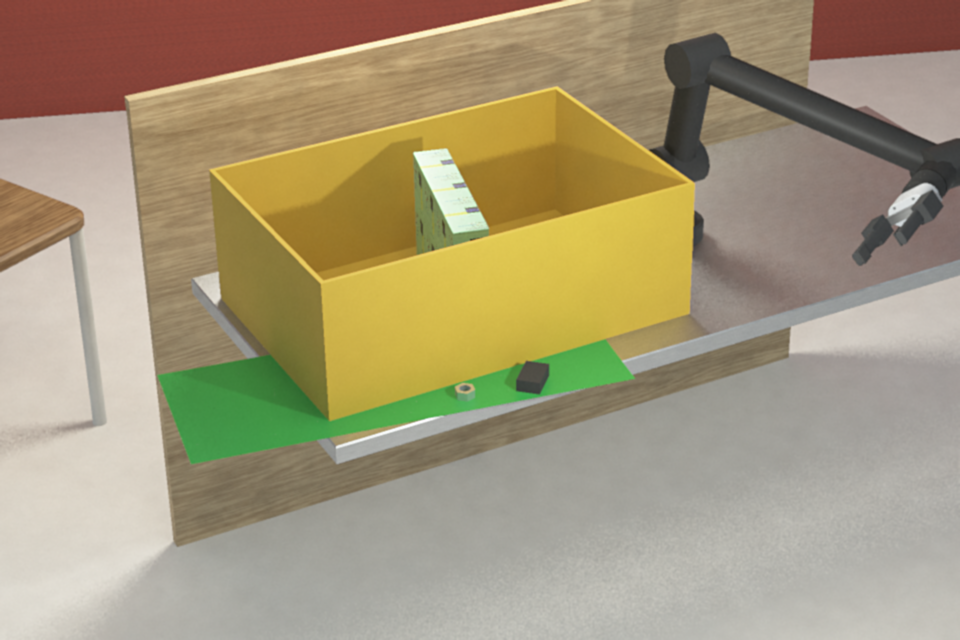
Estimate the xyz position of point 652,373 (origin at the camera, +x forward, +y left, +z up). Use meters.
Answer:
(4.132, -0.339, -0.105)

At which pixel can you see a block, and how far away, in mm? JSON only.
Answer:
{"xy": [532, 377], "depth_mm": 2990}

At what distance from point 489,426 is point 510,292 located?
1.029 m

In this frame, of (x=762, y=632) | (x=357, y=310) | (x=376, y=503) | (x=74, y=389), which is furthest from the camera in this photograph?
(x=74, y=389)

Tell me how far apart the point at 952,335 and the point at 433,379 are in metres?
1.723

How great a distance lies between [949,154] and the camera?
3121 mm

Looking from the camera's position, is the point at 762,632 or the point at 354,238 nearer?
the point at 354,238

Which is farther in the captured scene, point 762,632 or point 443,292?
point 762,632

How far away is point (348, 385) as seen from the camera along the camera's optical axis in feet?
9.594

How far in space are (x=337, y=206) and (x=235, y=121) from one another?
0.287 m

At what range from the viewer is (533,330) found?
3.043 metres

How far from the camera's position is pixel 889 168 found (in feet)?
11.790

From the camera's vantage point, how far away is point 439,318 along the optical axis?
9.676ft

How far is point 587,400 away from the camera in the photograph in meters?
4.081

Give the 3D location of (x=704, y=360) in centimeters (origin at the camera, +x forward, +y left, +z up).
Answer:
(418.3, -44.7, -8.1)

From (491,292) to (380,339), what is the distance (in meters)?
0.178

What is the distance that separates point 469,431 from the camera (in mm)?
3972

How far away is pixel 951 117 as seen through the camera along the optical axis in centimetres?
527.8
